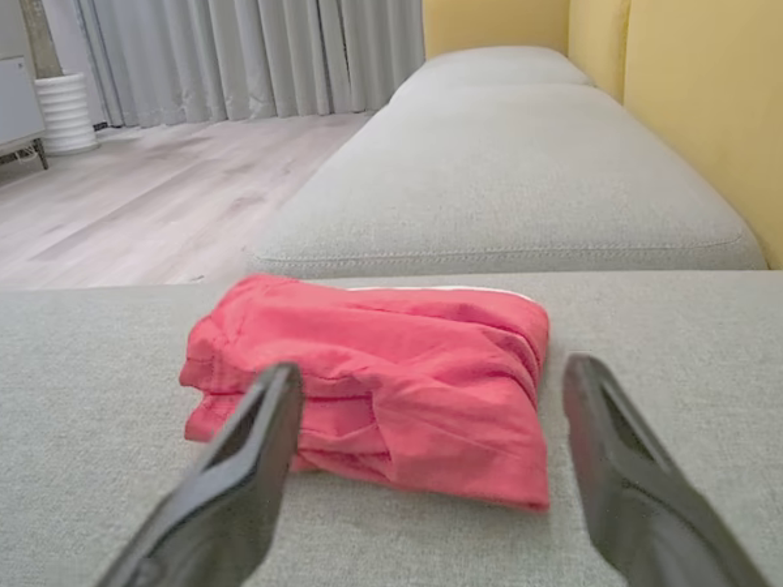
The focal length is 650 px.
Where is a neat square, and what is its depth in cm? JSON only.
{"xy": [384, 397], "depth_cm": 24.3}
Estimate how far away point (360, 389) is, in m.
0.26
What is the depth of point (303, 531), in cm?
25.0
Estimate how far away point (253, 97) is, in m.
3.70
